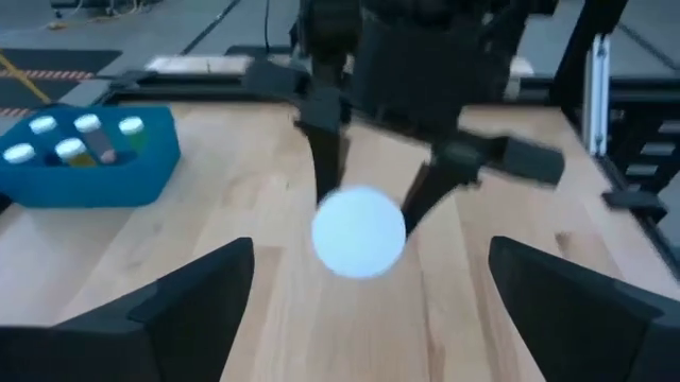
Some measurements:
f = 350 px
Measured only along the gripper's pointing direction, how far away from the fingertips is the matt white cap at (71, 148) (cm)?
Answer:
about 28.2 centimetres
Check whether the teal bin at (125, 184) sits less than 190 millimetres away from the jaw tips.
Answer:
no
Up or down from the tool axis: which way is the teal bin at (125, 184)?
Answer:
down
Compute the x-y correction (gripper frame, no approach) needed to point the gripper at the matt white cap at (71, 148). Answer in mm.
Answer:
318 millimetres left, then 27 millimetres down
